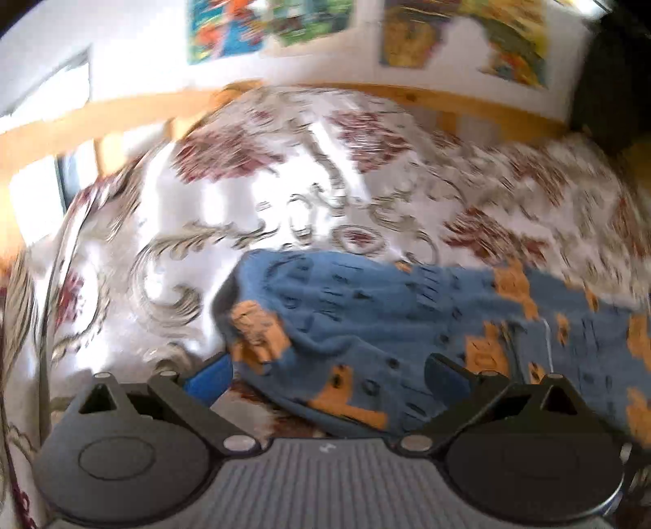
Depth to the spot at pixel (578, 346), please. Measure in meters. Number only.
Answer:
0.196
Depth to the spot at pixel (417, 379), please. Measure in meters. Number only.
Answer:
0.180
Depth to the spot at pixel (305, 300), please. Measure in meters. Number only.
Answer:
0.226
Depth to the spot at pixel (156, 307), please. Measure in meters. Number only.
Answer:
0.164
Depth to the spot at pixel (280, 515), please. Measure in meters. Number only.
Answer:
0.040
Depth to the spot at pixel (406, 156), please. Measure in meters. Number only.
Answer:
0.469
